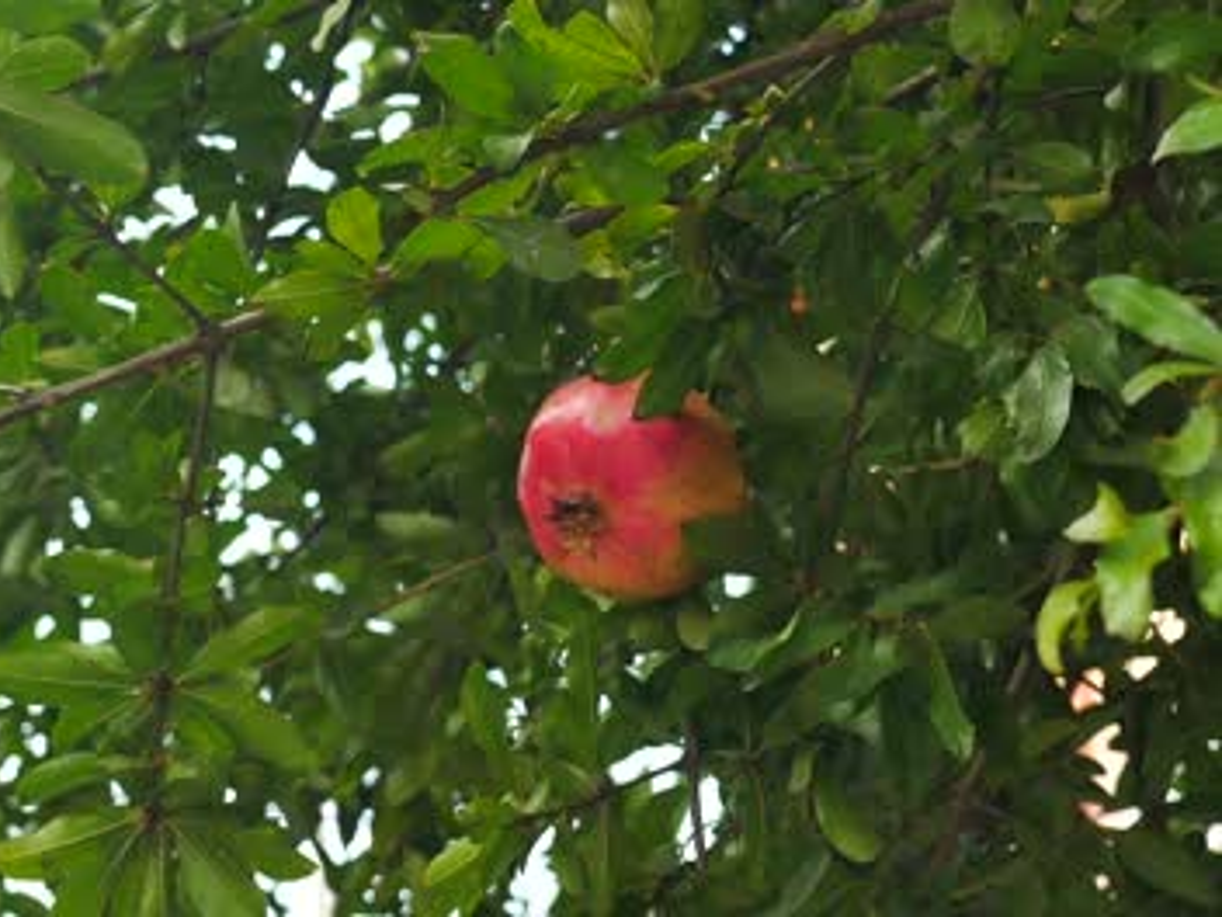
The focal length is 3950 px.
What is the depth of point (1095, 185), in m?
1.234
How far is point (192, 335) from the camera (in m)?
1.387
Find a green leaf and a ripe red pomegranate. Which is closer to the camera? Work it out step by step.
Green leaf: at (43, 126), depth ≈ 121.6 cm
Ripe red pomegranate: at (623, 488), depth ≈ 134.5 cm
Depths: 121.6 < 134.5
Answer: green leaf
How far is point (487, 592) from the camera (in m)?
1.472
